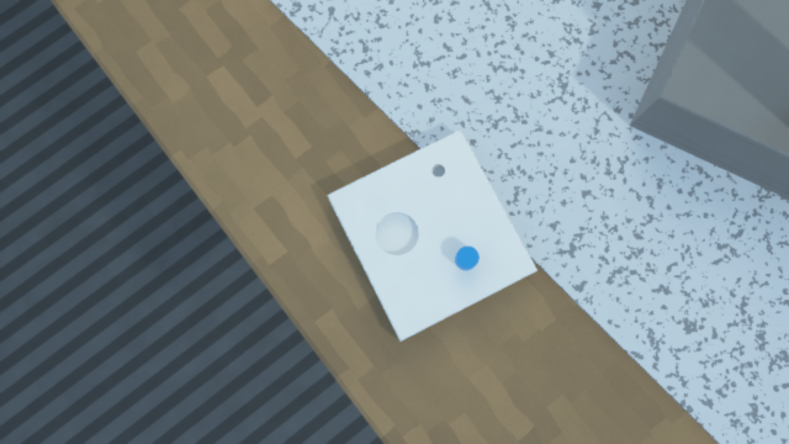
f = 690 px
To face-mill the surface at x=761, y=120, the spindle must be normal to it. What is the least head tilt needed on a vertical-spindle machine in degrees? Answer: 0
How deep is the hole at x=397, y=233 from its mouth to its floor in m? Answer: 0.003
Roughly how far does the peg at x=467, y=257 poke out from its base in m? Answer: 0.008
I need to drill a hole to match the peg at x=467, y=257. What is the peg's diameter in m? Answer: 0.009
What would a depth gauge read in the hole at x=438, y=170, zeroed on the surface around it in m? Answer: 0.005
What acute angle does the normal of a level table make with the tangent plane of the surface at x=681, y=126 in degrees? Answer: 0
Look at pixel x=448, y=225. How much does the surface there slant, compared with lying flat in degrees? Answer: 0
